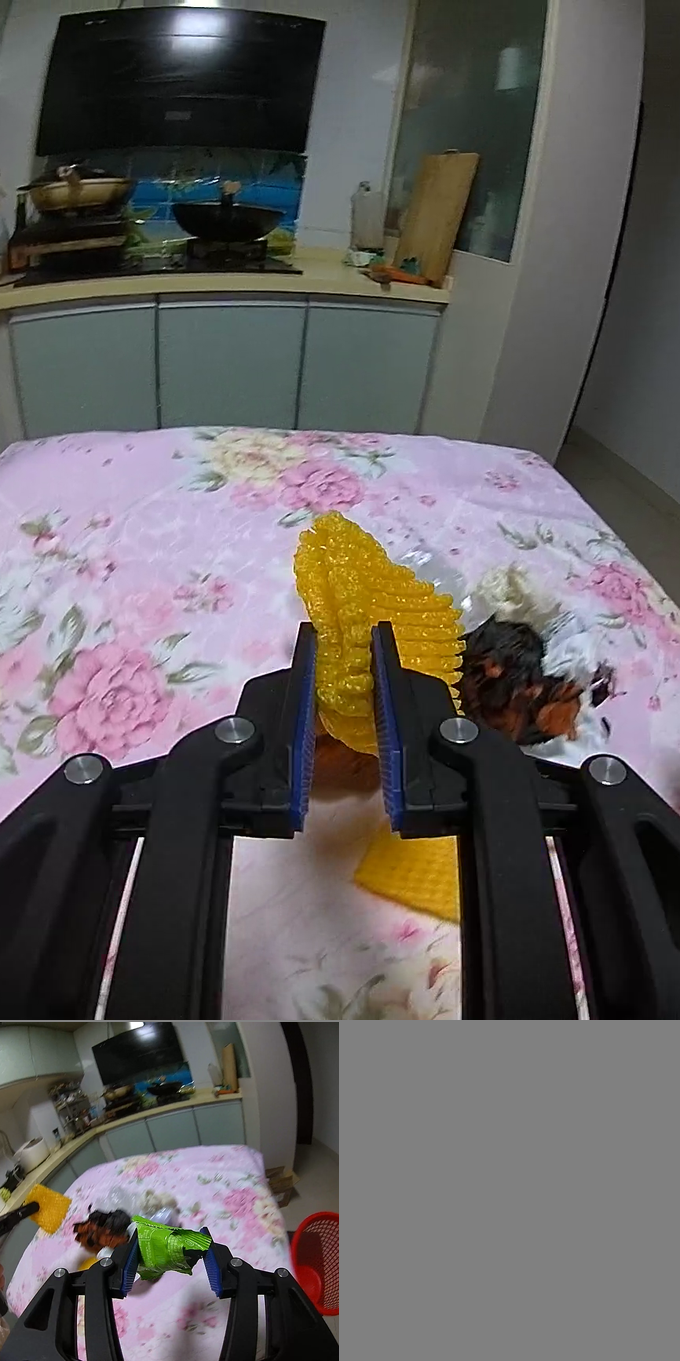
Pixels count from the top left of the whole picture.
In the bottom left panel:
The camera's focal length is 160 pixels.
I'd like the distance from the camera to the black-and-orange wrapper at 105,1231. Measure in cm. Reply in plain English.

The black-and-orange wrapper at 105,1231 sits about 20.5cm away.

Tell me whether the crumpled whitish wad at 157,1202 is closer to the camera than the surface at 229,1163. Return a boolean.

True

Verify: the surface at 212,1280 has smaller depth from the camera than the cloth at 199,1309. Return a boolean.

True

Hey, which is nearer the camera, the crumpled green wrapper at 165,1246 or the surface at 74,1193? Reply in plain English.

Closer: the crumpled green wrapper at 165,1246

